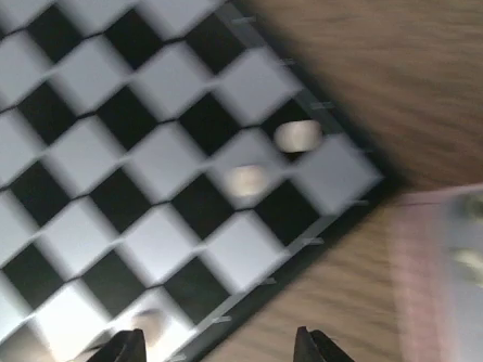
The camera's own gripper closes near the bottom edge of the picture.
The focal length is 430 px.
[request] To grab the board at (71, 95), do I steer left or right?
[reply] Left, as far as I can tell.
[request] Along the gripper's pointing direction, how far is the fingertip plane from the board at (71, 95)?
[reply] The board at (71, 95): 16.3 cm.
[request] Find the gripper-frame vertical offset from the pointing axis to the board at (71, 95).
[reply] Move 2.7 cm up.
